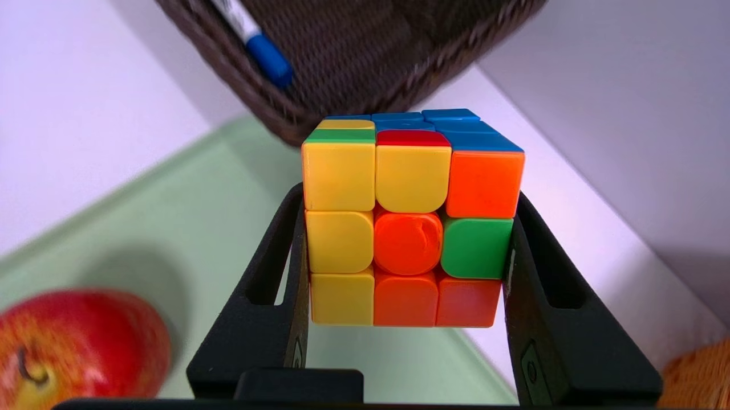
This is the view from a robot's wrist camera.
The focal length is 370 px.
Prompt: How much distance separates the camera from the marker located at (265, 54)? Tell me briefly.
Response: Somewhere near 25.9 cm.

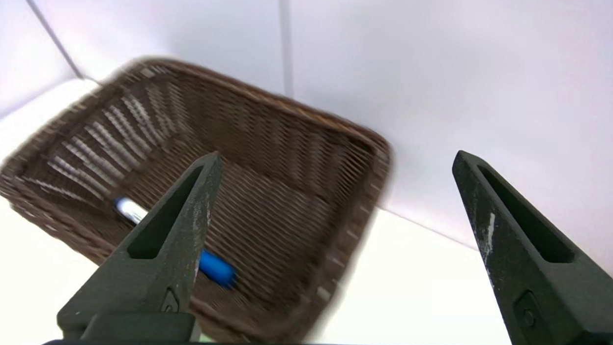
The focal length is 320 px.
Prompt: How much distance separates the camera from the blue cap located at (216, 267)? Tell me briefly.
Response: Somewhere near 28.4 cm.

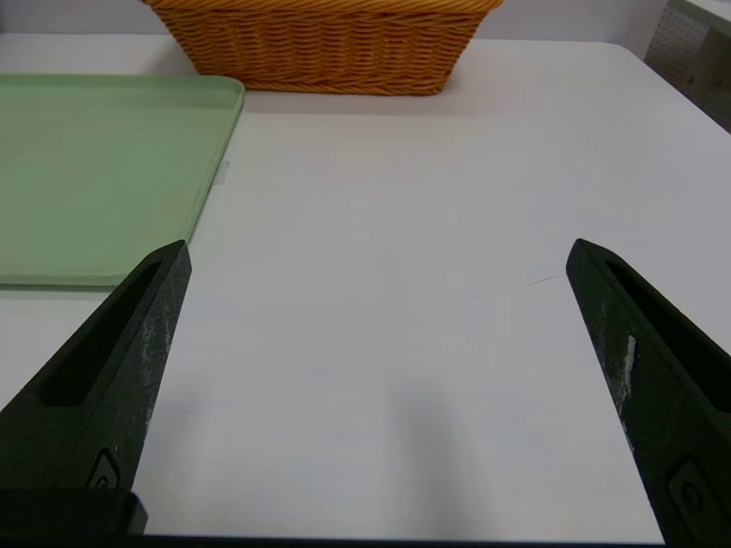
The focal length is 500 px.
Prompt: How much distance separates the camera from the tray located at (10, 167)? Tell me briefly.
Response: Somewhere near 32.8 cm.

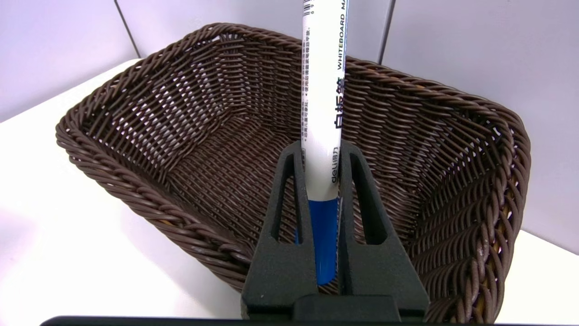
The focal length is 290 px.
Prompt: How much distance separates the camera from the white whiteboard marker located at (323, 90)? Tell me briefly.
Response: Somewhere near 10.2 cm.

